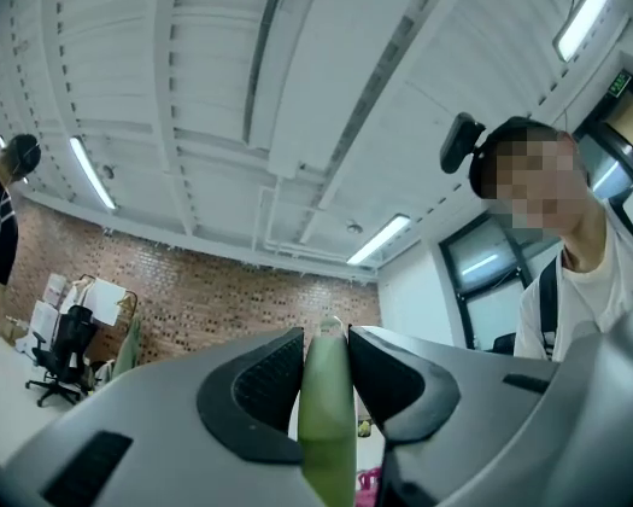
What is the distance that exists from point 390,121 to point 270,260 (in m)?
2.470

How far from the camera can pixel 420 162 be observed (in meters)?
1.636

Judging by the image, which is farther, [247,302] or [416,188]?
[247,302]

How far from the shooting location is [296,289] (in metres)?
2.897

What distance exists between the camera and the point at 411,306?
2527mm

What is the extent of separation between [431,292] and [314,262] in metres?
1.902

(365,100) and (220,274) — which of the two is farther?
(220,274)

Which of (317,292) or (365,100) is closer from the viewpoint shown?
(365,100)

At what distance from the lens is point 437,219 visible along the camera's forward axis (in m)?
2.210

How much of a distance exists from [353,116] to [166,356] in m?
3.420

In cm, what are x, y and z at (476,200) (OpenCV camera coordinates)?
(196.3, -60.1, 172.2)

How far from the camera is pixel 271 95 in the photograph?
944 millimetres

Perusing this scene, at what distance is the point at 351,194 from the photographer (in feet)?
6.920

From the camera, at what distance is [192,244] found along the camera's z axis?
2.576 metres

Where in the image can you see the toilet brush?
(327,409)

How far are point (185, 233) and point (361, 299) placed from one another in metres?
3.220

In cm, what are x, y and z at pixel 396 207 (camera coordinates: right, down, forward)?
(106.6, -61.0, 225.4)

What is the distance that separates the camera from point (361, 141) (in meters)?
1.339
